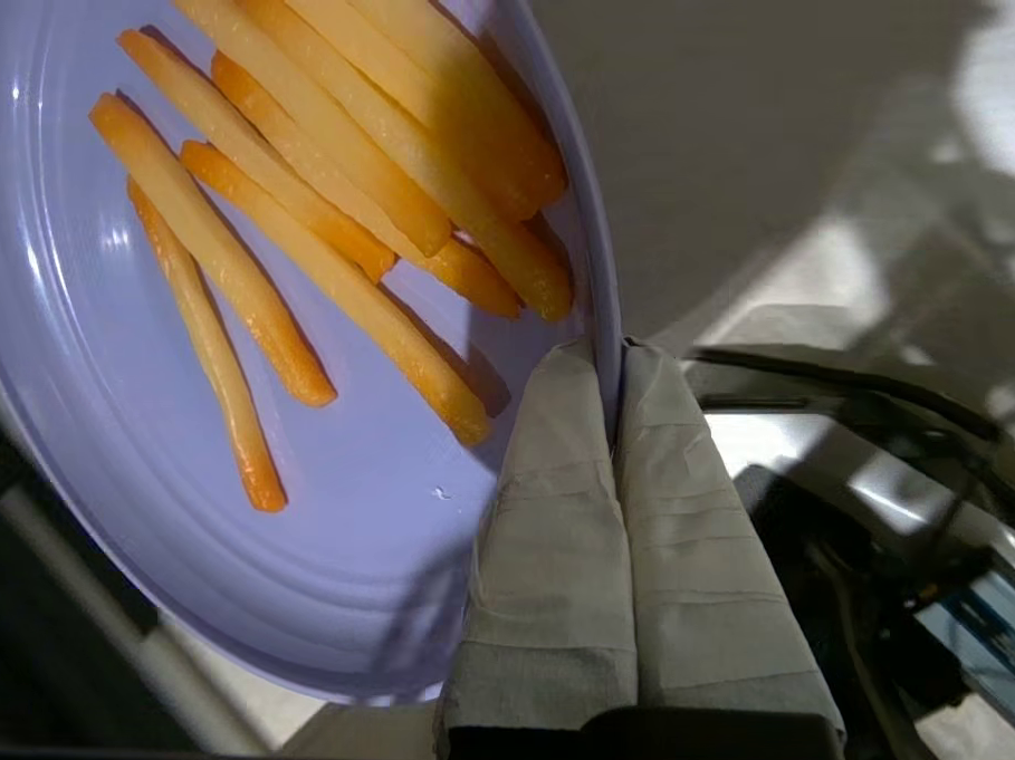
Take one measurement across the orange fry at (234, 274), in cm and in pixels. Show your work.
Actual span: about 9.0 cm
Endpoints: (102, 95), (328, 402)
Apparent span = sqrt((328 - 102)^2 + (402 - 95)^2) = 381 px
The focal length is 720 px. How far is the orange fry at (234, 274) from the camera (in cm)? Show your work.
Distance from the camera = focal length * actual span / apparent span = 720 * 9.0 / 381 = 17.0 cm
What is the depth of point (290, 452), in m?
0.182
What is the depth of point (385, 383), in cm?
16.2
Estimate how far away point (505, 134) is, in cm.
12.6
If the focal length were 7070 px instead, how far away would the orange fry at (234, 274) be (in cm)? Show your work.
Distance from the camera = focal length * actual span / apparent span = 7070 * 9.0 / 381 = 167.0 cm
